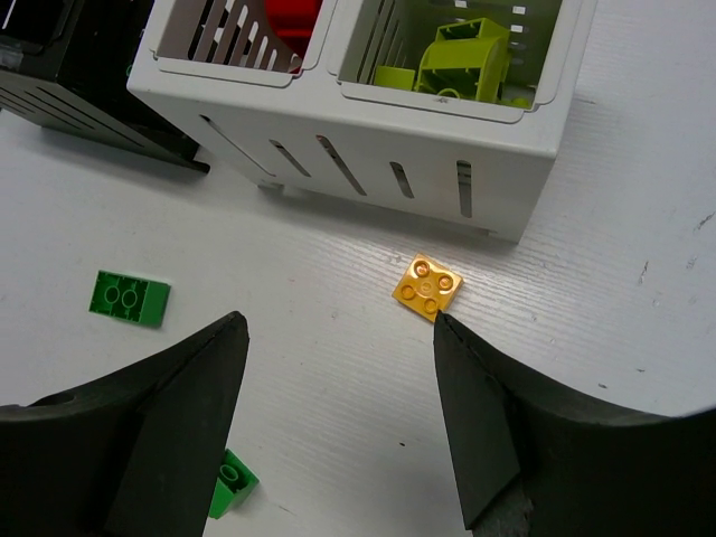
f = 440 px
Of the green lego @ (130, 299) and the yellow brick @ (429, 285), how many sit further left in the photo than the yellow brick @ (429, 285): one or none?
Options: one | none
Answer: one
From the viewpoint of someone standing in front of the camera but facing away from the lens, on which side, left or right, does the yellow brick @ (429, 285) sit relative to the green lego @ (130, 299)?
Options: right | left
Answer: right
